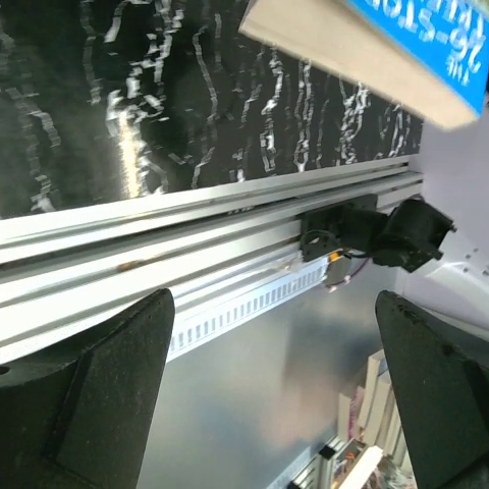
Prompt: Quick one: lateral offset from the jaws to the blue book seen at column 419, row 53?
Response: Right 63 millimetres

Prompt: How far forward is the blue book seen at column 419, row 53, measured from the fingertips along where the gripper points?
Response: 103 millimetres

